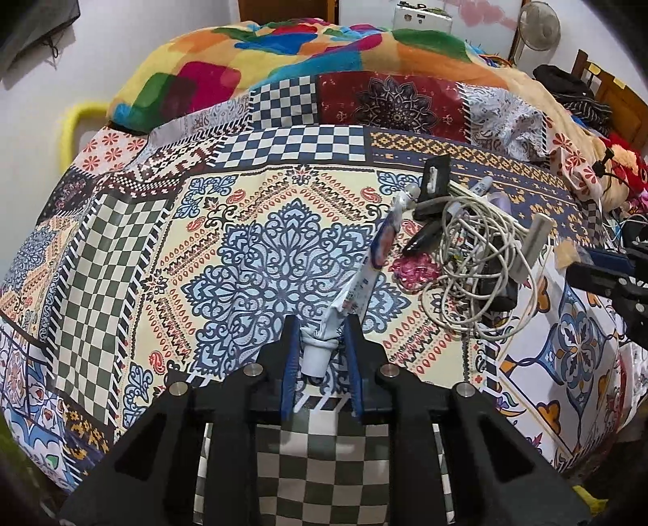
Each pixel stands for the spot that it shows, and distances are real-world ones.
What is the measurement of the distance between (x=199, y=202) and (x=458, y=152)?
0.822 feet

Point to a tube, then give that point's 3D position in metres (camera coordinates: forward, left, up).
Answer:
[365, 279], at (0.134, -0.022, -0.010)

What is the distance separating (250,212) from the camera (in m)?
0.18

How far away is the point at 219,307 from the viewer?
0.14 metres

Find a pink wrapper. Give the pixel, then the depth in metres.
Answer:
(415, 271), 0.148 metres

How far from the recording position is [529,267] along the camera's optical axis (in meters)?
0.10

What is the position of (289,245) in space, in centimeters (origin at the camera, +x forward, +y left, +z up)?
(16.1, 2.3, 1.0)

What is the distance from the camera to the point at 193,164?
21.9 centimetres

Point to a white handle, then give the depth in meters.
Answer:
(535, 241), 0.095 meters

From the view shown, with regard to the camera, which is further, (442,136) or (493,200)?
(442,136)

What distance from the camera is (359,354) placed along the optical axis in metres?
0.09

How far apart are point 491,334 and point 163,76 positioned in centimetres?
62.6

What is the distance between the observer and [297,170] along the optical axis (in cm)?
19.5

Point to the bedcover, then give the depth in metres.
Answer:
(170, 251), 0.165 metres

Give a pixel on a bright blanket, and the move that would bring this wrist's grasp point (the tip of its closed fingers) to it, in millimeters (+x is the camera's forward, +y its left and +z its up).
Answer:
[308,61], offset (136, 23, 316)

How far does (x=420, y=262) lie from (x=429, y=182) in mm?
68

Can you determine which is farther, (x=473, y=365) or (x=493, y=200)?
(x=493, y=200)

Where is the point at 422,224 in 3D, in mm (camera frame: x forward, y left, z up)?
(166, -69, 26)

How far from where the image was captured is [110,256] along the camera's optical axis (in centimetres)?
16.6

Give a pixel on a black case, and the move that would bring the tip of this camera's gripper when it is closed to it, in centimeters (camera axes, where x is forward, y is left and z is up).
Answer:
(435, 182), offset (4.0, -8.5, 9.5)

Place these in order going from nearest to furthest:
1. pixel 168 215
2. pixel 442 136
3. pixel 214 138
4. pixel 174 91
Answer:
pixel 168 215 → pixel 214 138 → pixel 442 136 → pixel 174 91

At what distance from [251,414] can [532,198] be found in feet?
0.94

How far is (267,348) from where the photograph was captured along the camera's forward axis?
0.09m
